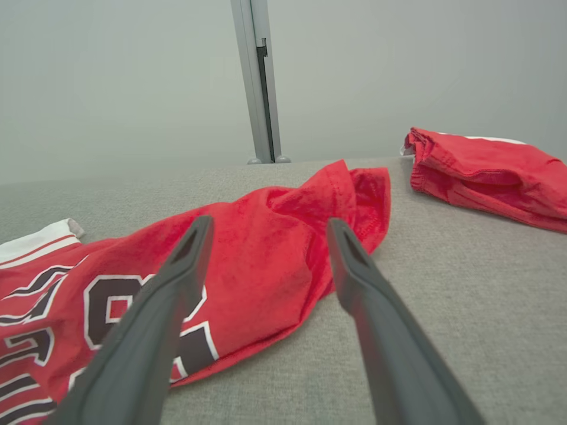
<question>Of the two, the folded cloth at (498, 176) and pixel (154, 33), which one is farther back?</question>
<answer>pixel (154, 33)</answer>
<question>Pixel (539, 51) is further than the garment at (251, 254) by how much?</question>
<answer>35 cm</answer>
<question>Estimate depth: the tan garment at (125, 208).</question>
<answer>no tan garment in view</answer>
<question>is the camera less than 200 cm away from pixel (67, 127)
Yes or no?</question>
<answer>yes</answer>
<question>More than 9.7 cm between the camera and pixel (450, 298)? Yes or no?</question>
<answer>yes</answer>
